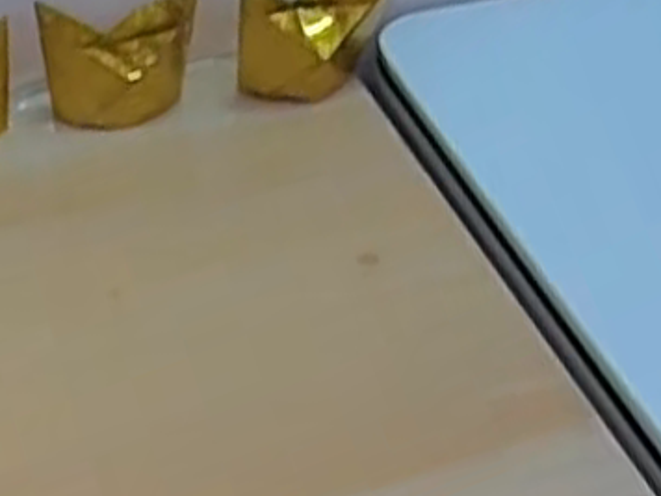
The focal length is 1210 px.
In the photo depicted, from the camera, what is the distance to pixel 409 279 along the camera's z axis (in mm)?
389

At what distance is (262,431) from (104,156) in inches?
4.53

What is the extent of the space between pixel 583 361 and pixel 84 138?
0.183 metres

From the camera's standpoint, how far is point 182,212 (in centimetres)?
40.7

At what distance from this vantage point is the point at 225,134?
0.436m

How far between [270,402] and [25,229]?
0.100 meters

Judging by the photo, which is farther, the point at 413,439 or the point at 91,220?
the point at 91,220

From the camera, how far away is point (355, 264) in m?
0.392

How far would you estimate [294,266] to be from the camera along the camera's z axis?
1.288 ft

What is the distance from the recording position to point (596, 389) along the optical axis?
361 mm

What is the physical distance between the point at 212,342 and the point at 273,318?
2.1 centimetres

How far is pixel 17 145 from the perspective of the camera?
418 mm

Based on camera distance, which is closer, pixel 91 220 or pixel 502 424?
pixel 502 424

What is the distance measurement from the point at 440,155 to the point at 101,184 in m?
0.116

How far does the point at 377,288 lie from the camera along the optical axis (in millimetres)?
387

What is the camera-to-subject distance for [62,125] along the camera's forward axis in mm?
428

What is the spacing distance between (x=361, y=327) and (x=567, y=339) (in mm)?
59

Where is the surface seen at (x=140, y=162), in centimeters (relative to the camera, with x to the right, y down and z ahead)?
(-6.6, -3.0, 41.9)

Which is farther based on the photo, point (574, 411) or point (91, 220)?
point (91, 220)

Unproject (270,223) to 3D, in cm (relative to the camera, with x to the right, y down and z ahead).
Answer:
(-2.1, -0.8, 40.5)

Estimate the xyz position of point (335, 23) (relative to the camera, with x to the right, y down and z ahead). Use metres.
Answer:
(0.000, -0.080, 0.449)
